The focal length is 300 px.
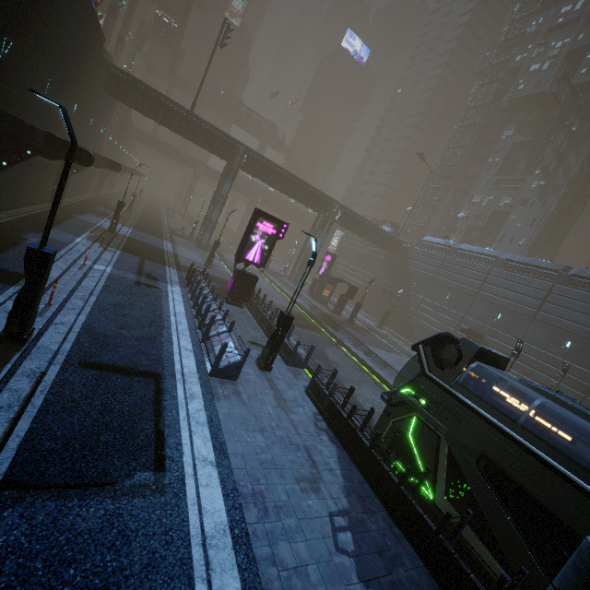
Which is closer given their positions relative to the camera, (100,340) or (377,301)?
(100,340)

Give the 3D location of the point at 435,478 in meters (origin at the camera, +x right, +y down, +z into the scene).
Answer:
(4.03, 5.27, 8.46)

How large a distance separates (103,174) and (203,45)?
60.7 m

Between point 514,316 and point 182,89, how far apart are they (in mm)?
79615

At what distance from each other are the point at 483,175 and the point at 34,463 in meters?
65.6

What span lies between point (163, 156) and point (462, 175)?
227ft

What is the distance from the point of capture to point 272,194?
6894 cm

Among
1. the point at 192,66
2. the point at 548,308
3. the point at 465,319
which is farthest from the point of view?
the point at 192,66

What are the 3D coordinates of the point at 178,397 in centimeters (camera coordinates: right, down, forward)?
(-319, 281, 807)

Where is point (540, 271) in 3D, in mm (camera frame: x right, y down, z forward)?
(24308, -2326, 29188)

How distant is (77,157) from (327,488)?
15.9 meters

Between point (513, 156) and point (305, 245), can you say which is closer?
point (305, 245)

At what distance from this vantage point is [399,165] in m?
73.7

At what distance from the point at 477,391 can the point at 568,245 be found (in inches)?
3752

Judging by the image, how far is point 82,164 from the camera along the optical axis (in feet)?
42.7

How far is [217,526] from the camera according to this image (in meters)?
5.27

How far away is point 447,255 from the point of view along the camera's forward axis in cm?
3797

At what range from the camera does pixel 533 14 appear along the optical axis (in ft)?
169

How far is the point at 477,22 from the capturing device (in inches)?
2721

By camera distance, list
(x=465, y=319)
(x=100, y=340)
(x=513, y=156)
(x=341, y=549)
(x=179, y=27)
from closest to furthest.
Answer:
(x=341, y=549), (x=100, y=340), (x=465, y=319), (x=513, y=156), (x=179, y=27)

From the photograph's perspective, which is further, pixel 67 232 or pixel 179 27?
pixel 179 27

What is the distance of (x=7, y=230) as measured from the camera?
13.8 meters

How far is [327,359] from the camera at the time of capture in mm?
20328
